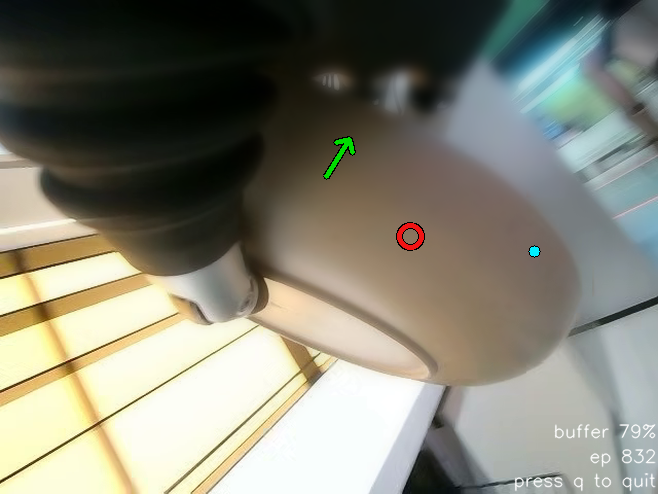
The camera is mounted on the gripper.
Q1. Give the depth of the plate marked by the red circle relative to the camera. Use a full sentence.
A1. Measured from the camera, the plate marked by the red circle is 0.083 m away.

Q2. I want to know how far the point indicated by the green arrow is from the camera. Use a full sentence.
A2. Measured from the camera, the point indicated by the green arrow is 0.080 m away.

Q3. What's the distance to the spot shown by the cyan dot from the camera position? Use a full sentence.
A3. In camera coordinates, the spot shown by the cyan dot has a depth of 0.085 m.

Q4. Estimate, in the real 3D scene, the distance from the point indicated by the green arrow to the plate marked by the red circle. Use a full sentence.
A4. The plate marked by the red circle lies at a distance from the point indicated by the green arrow of about 0.030 m.

